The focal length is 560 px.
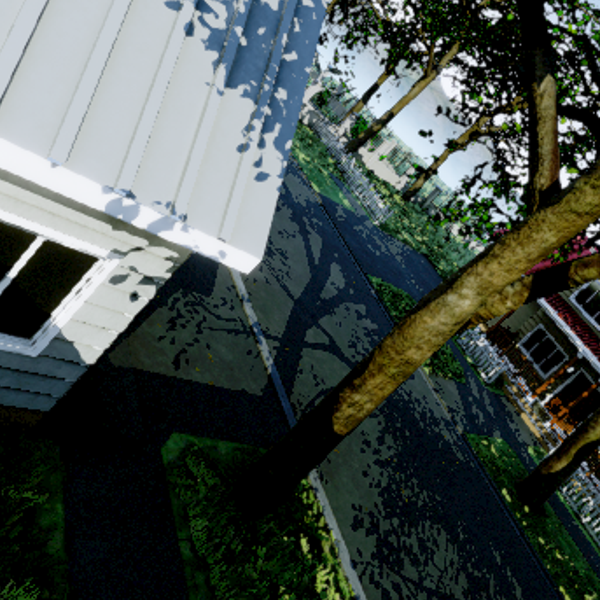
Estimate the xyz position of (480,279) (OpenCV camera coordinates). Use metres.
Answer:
(1.96, -0.23, 5.79)

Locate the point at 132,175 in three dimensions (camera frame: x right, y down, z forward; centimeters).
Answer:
(-122, -95, 444)

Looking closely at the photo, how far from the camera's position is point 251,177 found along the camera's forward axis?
207 inches

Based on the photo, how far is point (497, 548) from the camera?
12.1 metres

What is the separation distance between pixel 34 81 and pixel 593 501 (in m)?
18.1

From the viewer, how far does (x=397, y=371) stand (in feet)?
21.2

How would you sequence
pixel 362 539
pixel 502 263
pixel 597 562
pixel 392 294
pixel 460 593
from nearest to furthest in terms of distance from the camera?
1. pixel 502 263
2. pixel 362 539
3. pixel 460 593
4. pixel 597 562
5. pixel 392 294

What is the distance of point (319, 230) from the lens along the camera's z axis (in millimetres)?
19891

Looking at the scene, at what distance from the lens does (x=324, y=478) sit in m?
9.85

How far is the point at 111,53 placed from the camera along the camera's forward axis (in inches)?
172

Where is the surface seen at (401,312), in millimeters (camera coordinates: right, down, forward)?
(3626, 397, 19338)

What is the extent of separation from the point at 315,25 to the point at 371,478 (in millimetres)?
8073

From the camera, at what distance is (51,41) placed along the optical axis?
162 inches

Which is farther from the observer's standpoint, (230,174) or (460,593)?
(460,593)

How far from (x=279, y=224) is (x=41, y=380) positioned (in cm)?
1169

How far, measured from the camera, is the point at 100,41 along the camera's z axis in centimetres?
428

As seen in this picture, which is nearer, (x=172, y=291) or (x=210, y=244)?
(x=210, y=244)

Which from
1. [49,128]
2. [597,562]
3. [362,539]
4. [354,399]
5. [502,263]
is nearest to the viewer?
[49,128]

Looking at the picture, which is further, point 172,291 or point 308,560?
point 172,291

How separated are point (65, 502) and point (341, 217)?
714 inches

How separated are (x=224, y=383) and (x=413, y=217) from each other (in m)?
26.7

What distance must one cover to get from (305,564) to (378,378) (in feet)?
10.3

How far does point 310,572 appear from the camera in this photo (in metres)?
8.06
